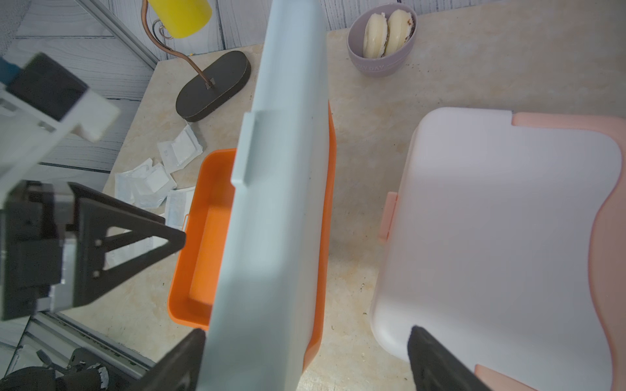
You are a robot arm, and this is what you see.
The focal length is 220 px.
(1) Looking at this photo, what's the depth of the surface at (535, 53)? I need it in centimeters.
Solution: 33.4 cm
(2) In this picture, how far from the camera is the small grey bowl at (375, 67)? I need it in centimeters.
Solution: 37.3 cm
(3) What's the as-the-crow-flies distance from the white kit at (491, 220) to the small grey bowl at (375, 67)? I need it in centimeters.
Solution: 31.2 cm
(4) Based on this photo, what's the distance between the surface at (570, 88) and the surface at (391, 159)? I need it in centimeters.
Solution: 24.9 cm
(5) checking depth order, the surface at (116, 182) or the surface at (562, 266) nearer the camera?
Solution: the surface at (562, 266)
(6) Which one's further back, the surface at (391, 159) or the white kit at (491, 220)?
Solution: the surface at (391, 159)
